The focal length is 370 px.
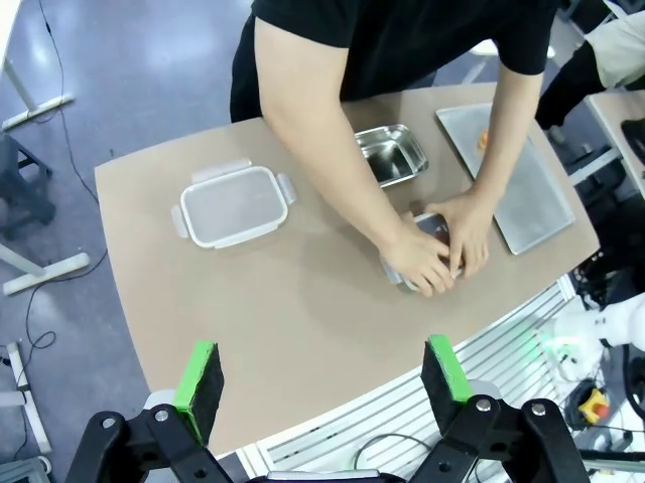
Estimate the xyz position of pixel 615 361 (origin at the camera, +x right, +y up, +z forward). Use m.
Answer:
(1.000, -0.392, 0.914)

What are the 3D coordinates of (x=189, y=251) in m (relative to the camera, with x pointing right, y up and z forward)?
(-0.239, -0.007, 0.631)

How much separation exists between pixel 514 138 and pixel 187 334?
71.5 cm

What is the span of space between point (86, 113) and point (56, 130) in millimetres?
188

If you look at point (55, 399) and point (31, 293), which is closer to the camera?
point (55, 399)

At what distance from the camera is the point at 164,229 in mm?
632

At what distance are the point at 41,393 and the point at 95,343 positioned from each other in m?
0.37

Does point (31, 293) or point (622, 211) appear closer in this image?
point (31, 293)

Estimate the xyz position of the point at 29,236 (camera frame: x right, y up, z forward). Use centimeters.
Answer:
(-137.6, 4.7, 132.8)

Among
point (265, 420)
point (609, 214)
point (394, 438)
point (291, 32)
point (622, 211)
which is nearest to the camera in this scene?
point (291, 32)

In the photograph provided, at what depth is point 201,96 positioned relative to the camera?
5.717 ft

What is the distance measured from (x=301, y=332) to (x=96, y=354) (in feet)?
3.71

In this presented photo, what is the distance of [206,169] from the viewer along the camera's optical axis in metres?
0.69

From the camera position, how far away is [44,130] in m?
1.49

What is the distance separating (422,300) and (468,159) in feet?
1.27

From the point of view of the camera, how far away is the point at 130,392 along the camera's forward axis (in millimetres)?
1244

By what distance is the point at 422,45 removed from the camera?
544 millimetres

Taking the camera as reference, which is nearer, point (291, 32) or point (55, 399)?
point (291, 32)

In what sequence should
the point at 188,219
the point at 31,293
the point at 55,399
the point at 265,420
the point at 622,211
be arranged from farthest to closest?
1. the point at 622,211
2. the point at 31,293
3. the point at 55,399
4. the point at 188,219
5. the point at 265,420

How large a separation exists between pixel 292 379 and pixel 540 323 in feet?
2.42

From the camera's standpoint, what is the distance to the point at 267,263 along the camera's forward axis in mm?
655

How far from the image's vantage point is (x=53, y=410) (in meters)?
1.13

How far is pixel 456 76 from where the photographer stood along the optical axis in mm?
2222
